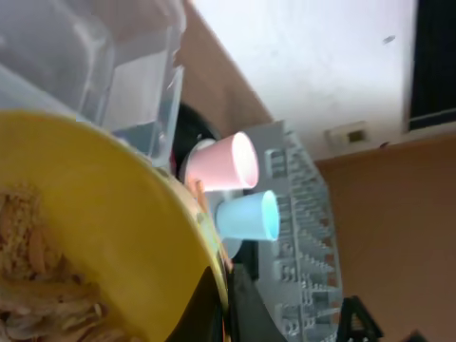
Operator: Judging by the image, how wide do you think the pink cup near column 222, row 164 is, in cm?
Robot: Roughly 6.5 cm.
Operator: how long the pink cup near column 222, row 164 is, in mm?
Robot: Best guess, 100 mm.
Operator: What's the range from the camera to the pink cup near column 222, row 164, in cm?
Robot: Roughly 40.0 cm.
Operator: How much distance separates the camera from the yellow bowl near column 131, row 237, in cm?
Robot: It's roughly 12.3 cm from the lens.
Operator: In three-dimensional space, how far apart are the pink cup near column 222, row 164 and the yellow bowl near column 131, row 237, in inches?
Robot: approx 11.1 in
